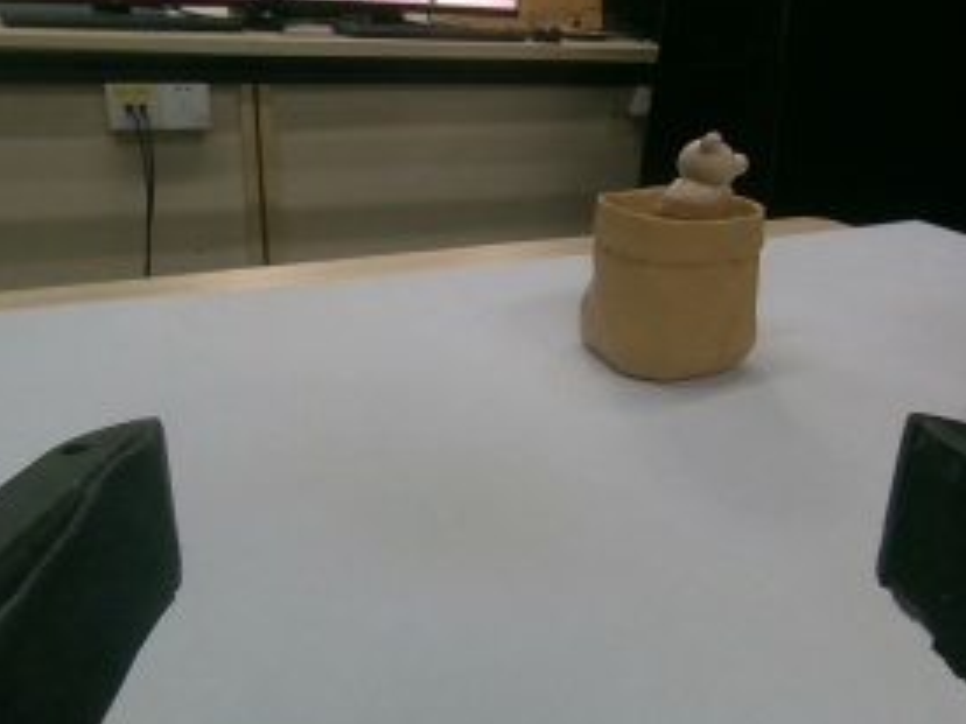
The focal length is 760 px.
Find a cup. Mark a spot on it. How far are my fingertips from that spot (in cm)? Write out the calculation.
Where the fingertips would meet: at (521, 443), depth ≈ 11.2 cm
Cup: at (673, 285), depth ≈ 33.0 cm
Forward = object depth − fingertip depth = 33.0 − 11.2 = 21.8 cm
Right of the fingertips ≈ 8.7 cm
Down from the fingertips ≈ -5.6 cm
Straight-line distance = √(forward² + right² + down²) = √(21.8² + 8.7² + (-5.6)²) = 24.1 cm
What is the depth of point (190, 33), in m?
1.34
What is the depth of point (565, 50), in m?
1.57
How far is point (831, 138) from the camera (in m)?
1.24
